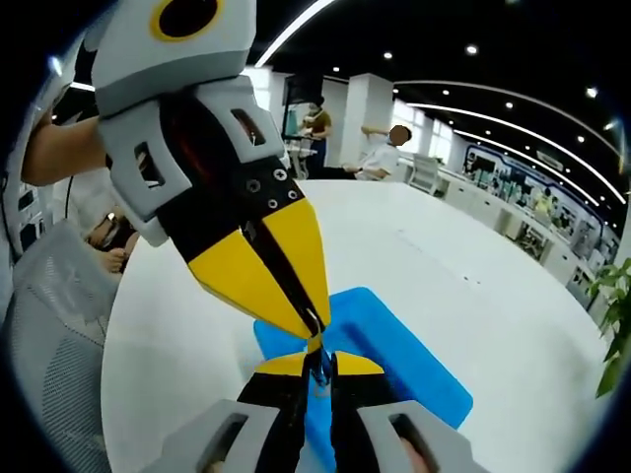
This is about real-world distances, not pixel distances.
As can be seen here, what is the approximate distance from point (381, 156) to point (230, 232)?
7.025 feet

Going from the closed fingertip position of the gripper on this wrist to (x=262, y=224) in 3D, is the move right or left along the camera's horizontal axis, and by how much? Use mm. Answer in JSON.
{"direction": "left", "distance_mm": 24}

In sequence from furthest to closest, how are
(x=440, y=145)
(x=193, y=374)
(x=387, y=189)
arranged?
(x=440, y=145) > (x=387, y=189) > (x=193, y=374)

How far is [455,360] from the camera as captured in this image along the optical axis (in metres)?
0.19

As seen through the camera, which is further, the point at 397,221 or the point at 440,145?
the point at 440,145

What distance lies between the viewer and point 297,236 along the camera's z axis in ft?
0.24

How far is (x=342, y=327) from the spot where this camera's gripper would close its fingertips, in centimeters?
10.2

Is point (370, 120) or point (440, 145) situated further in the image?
point (440, 145)

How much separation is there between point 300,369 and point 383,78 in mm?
3991

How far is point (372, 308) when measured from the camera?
0.20 metres

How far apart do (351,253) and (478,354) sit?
0.892 feet

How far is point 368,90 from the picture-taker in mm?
2528

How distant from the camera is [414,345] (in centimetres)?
15.9

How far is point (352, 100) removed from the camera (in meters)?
2.82

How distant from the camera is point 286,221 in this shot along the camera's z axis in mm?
73

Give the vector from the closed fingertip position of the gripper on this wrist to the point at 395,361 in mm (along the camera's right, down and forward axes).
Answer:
(72, 49, 49)

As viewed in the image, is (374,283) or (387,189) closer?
(374,283)

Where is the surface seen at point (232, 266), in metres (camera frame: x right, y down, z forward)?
(-0.027, 0.006, 0.062)

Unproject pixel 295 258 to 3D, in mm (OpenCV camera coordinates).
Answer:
(-8, 3, 72)

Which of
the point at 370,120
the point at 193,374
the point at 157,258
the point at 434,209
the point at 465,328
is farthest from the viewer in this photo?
the point at 370,120

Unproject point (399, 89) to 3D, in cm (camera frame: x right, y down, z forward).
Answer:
(163.6, -323.9, 304.4)

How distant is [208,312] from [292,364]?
0.18 metres

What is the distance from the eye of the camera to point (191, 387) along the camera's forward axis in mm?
137

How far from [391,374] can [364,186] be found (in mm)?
748

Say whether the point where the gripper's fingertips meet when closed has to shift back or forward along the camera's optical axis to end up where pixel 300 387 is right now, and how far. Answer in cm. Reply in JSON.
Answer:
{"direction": "back", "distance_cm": 5.9}

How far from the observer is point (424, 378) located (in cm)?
14.3

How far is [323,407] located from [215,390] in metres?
0.10
